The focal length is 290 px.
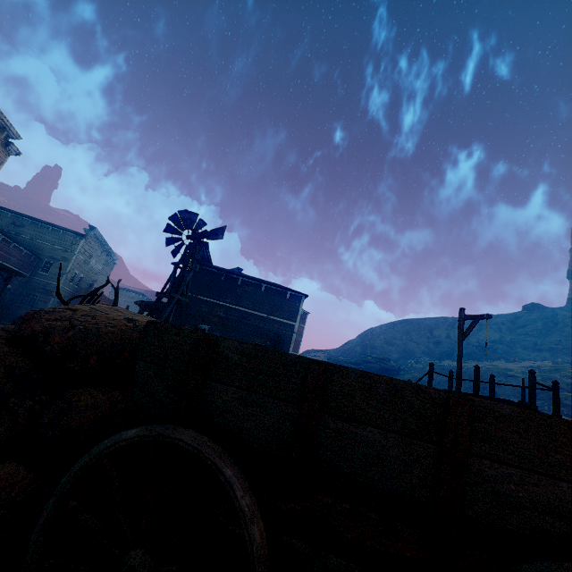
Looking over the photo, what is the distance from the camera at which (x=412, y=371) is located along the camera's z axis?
54.2 m

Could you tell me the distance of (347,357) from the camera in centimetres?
6750

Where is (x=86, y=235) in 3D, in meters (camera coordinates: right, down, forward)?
(-23.68, -5.99, 33.91)

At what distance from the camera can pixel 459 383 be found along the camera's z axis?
9.82 metres

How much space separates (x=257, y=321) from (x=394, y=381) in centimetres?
1770

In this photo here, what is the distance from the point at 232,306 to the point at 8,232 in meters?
30.7

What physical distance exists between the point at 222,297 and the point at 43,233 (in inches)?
1097

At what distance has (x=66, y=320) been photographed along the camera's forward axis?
2416 mm

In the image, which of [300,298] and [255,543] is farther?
[300,298]

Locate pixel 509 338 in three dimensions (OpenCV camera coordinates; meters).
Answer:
(47.65, 11.13, 60.88)

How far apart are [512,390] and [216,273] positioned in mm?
43387

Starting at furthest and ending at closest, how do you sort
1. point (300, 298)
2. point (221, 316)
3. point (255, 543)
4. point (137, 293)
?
1. point (137, 293)
2. point (300, 298)
3. point (221, 316)
4. point (255, 543)

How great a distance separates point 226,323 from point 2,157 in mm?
19755

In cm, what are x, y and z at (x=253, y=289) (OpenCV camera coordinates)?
(-221, 21, 1939)

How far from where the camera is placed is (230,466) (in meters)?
1.33

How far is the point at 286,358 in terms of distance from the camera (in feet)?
5.08

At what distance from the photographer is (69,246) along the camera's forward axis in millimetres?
33094

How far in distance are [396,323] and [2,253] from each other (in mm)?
75743

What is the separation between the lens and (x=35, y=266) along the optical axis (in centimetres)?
3162

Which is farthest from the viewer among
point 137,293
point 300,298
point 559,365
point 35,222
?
point 137,293

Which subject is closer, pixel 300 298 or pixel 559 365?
pixel 300 298

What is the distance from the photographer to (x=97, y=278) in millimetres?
41844
